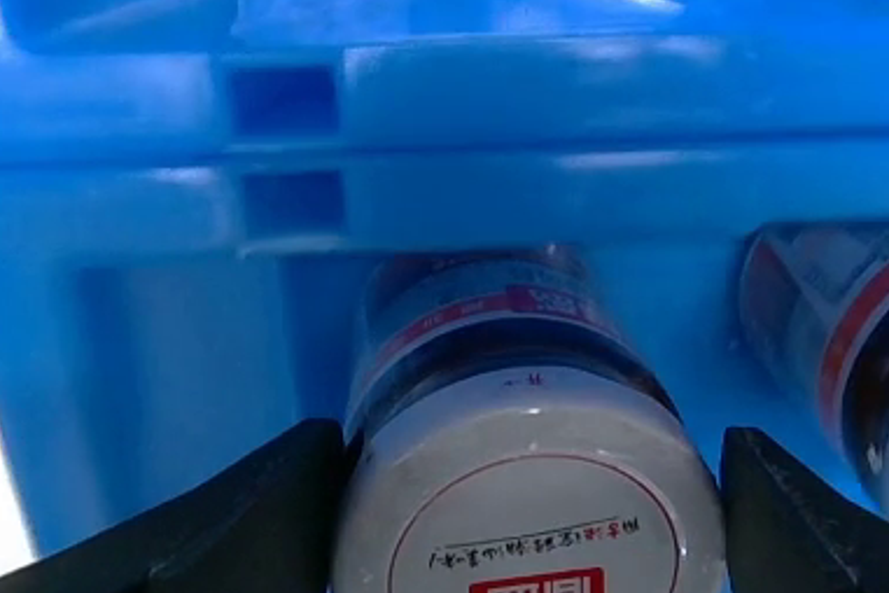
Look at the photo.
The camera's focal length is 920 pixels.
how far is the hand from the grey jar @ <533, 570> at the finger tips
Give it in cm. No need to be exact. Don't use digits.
three centimetres
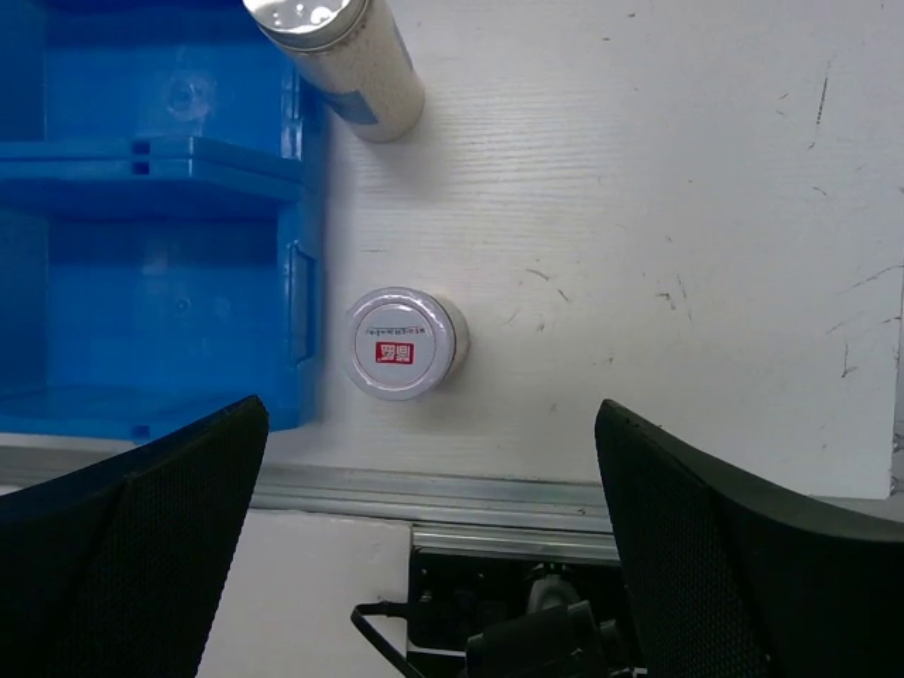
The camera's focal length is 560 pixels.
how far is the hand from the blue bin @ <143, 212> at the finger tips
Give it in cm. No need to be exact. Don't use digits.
thirty-three centimetres
